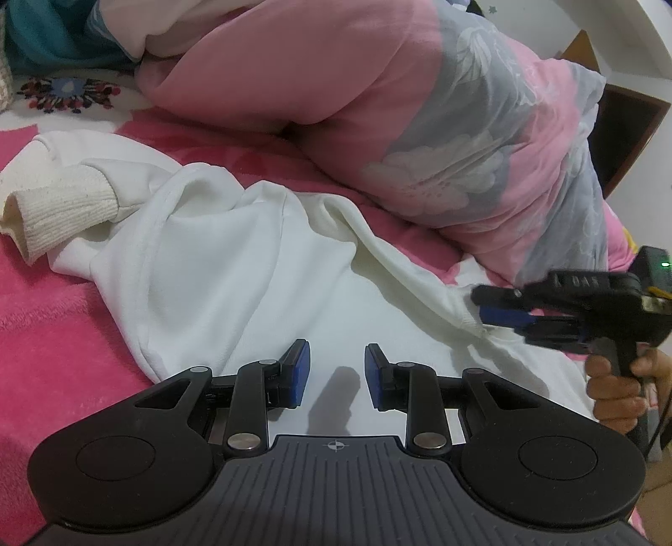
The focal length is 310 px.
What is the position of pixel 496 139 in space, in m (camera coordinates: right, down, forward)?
(0.144, -0.125, 0.239)

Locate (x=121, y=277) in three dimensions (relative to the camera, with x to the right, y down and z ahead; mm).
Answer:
(-78, 0, 94)

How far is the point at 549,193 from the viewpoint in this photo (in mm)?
339

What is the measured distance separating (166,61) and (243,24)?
0.356 feet

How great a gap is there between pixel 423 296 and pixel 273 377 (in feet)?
0.49

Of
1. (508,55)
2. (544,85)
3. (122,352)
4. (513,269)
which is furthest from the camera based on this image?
(513,269)

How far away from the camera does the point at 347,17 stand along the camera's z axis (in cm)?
15.3

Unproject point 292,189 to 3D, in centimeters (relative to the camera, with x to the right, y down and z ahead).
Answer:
(-4.0, -7.8, 26.8)

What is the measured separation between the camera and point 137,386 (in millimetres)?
95

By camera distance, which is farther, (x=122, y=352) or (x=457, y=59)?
(x=457, y=59)

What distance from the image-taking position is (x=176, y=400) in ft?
0.26

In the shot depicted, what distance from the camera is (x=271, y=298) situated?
6.36 inches

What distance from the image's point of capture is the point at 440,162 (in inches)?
10.03

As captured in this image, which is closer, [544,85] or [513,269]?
[544,85]

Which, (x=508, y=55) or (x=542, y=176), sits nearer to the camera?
(x=508, y=55)

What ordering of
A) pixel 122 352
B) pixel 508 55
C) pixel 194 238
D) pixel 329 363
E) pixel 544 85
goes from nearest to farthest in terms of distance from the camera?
pixel 122 352 < pixel 194 238 < pixel 329 363 < pixel 508 55 < pixel 544 85

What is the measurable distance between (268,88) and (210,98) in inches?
2.00

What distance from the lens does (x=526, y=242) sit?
1.260ft

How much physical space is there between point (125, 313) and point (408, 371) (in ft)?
0.33

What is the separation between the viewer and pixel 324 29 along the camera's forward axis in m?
0.16

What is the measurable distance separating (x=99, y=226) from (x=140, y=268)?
5.4 cm

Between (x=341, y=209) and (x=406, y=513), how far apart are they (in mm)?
221

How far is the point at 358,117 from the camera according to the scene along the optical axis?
0.773ft
